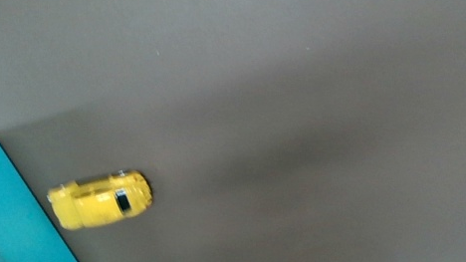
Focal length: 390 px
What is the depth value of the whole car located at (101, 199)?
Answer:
Approximately 39.3 cm
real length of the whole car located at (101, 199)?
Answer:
Approximately 10.3 cm
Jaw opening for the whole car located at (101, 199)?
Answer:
Approximately 4.9 cm
